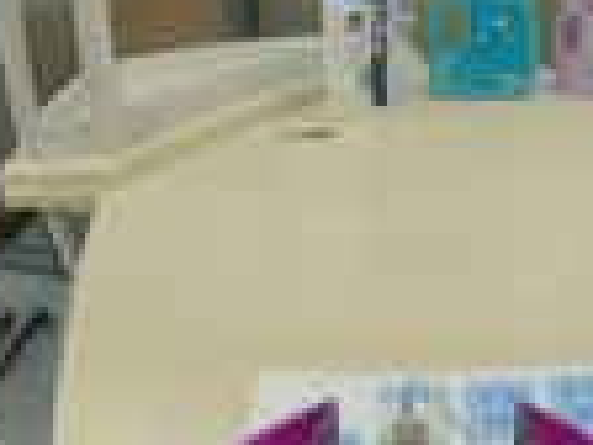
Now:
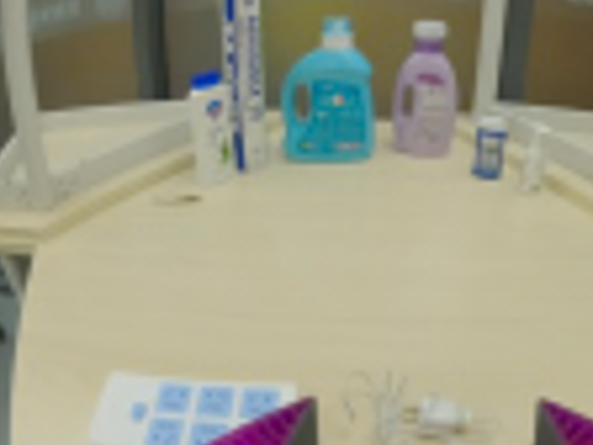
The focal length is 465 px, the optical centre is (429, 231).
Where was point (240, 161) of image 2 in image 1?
[380, 93]
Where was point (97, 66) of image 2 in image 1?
[172, 12]
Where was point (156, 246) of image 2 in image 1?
[287, 183]
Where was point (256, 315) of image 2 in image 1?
[480, 265]
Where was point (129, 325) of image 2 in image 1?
[268, 288]
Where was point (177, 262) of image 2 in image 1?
[327, 201]
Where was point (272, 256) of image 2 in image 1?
[469, 192]
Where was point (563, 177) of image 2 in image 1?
out of view
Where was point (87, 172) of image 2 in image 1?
[174, 104]
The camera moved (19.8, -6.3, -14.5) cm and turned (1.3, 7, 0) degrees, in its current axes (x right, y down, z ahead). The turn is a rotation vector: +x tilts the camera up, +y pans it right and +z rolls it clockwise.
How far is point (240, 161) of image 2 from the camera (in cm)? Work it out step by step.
In image 1: (380, 93)
Lens distortion: too large to triangulate
Depth by eye ≈ 83.3 cm
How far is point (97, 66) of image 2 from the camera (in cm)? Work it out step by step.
In image 1: (172, 12)
Lens distortion: too large to triangulate
Depth by eye ≈ 105.8 cm
